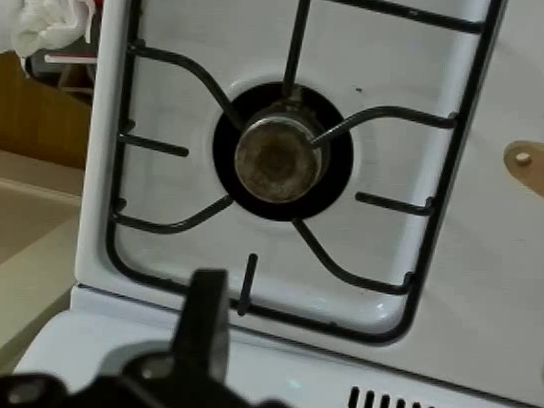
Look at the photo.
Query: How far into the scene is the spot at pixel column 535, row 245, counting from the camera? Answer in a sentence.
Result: Looking through the camera, the spot at pixel column 535, row 245 is about 47.9 centimetres away.
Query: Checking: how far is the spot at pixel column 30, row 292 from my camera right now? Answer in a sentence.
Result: The distance between the lens and the spot at pixel column 30, row 292 is 72.9 centimetres.
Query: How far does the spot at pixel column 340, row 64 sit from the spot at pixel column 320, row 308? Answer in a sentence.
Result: The actual distance between the spot at pixel column 320, row 308 and the spot at pixel column 340, row 64 is close to 17.3 centimetres.
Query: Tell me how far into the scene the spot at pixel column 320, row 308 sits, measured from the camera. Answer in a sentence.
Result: The z-distance from the camera to the spot at pixel column 320, row 308 is 52.8 centimetres.
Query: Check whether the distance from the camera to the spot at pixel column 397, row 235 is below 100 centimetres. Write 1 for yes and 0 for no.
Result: 1
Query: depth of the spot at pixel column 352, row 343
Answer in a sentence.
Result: Measured from the camera, the spot at pixel column 352, row 343 is 52.3 centimetres away.
